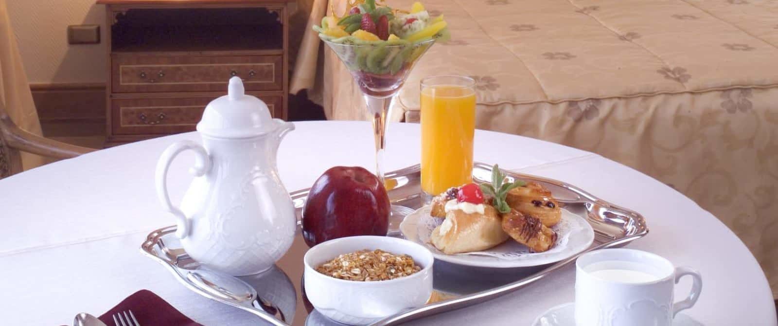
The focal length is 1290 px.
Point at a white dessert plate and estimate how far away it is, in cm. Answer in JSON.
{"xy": [507, 250], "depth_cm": 123.1}
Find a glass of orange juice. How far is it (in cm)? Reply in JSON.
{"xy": [447, 133], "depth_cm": 142.3}
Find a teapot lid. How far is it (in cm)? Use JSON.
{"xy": [236, 114], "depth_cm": 114.8}
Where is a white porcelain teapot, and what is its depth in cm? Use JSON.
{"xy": [233, 188], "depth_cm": 115.7}
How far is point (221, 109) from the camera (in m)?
1.150
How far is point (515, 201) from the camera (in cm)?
126.0
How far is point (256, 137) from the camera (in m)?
1.155
